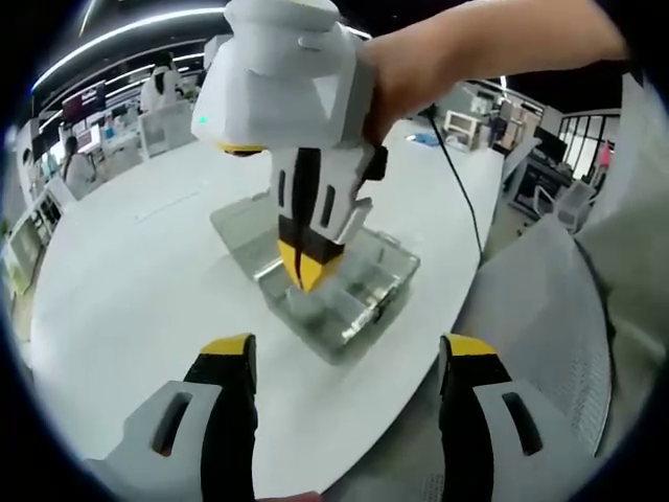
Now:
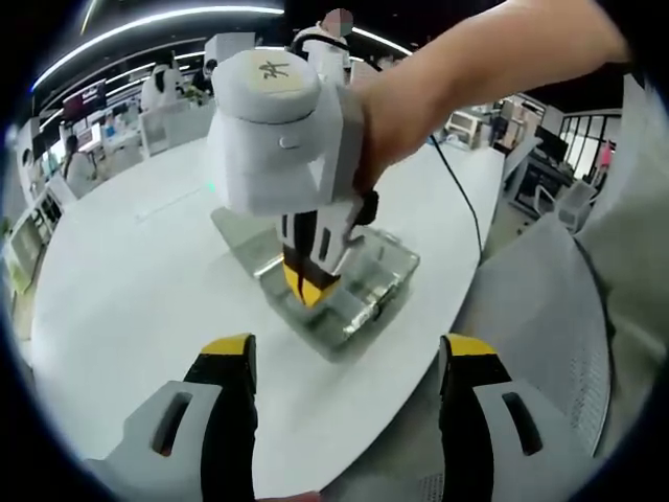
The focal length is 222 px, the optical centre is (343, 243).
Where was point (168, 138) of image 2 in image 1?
[168, 140]
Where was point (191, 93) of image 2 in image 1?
[191, 94]
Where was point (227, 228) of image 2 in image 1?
[227, 230]
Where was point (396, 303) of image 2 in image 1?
[396, 306]
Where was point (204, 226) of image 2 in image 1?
[203, 228]
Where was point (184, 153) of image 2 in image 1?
[183, 154]
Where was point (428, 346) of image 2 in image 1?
[427, 349]
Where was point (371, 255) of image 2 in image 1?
[371, 258]
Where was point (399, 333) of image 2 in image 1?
[399, 335]
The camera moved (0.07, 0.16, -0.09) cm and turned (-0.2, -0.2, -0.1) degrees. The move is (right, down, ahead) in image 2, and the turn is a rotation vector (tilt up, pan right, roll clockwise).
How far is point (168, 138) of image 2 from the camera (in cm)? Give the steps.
In image 1: (168, 140)
Lens distortion: too large to triangulate
Depth: about 72.1 cm
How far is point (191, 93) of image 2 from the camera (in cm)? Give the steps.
In image 1: (191, 94)
Lens distortion: too large to triangulate
Depth: about 204.2 cm
